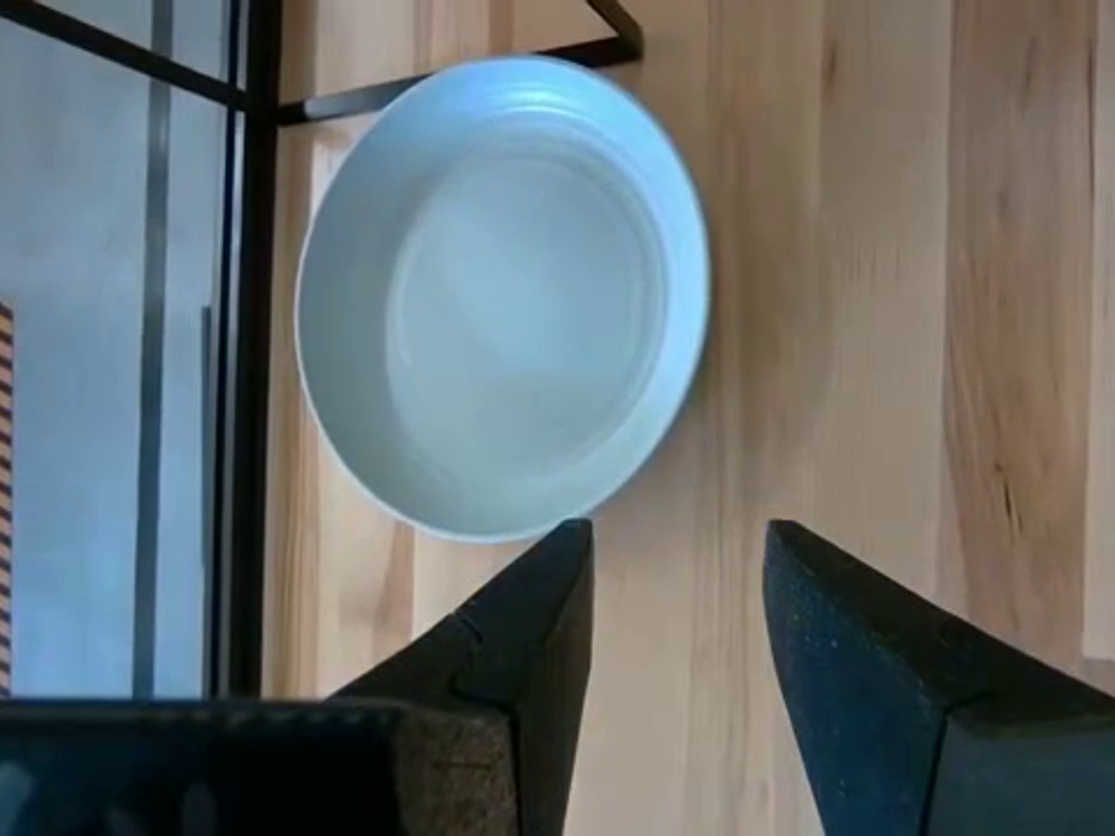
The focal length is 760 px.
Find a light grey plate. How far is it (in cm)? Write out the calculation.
Location: (500, 293)
Endpoints: (502, 59), (502, 539)
Span in the image = 539 - 59 = 480 px
True span ≈ 19.3 cm
Distance = focal length · true span / span in the image = 760 · 19.3 / 480 = 30.6 cm
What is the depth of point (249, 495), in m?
0.381
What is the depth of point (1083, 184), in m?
0.243
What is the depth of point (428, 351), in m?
0.343
